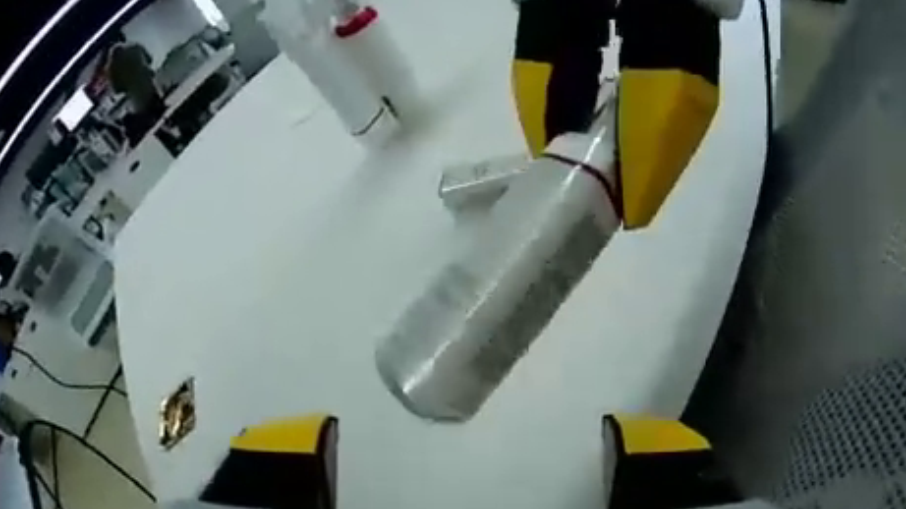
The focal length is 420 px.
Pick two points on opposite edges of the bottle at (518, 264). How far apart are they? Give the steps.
Real span ≈ 3.0 cm
Endpoints: (481, 233), (563, 301)
Span in pixels = √((563 - 481)² + (301 - 233)²) = 107 px
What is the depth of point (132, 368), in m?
0.387
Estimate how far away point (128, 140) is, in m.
1.710
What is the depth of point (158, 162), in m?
1.761
